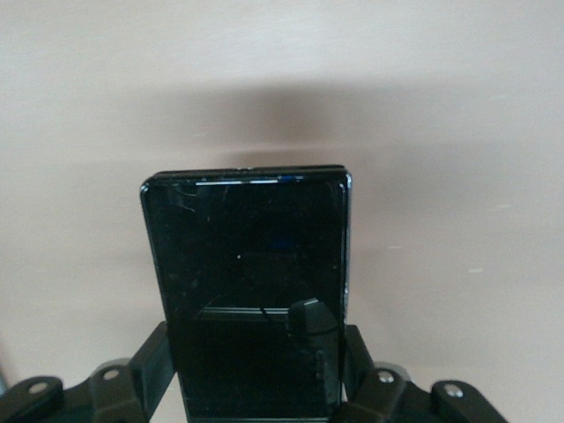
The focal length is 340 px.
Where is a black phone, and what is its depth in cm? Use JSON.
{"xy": [249, 242], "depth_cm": 12.2}
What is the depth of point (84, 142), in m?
0.199
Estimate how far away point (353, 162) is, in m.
0.195
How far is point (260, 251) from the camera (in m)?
0.123
